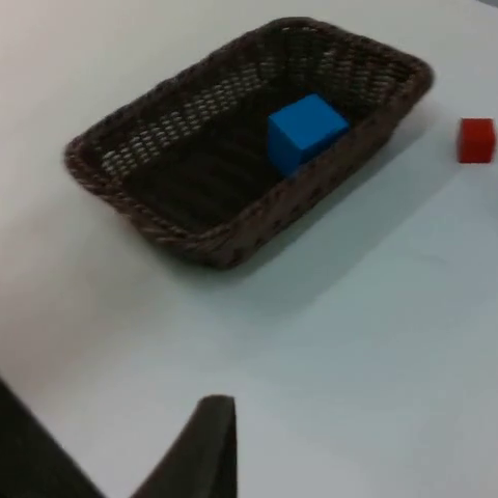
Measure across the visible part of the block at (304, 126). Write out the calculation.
Real size ≈ 7.1 cm
Edge pixels: (267, 156), (331, 106)
Apparent size = √((331 - 267)² + (156 - 106)²) = 81 px
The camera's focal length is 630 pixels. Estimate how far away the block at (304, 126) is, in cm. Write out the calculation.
Depth = focal length · real size / apparent size = 630 · 7.1 / 81 = 55.2 cm
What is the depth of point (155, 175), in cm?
57.8
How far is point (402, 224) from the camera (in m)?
0.53
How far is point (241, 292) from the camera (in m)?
0.49
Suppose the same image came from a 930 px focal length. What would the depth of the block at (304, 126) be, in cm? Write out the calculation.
Depth = focal length · real size / apparent size = 930 · 7.1 / 81 = 81.5 cm
